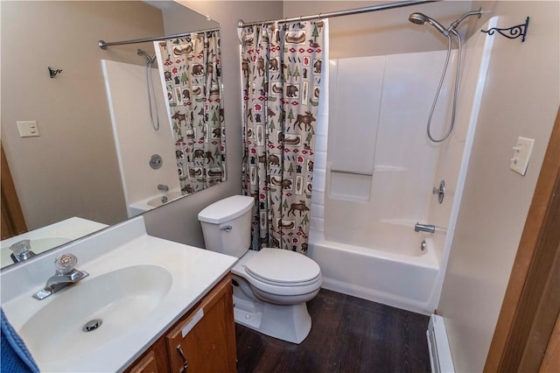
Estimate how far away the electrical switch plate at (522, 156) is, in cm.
84.2
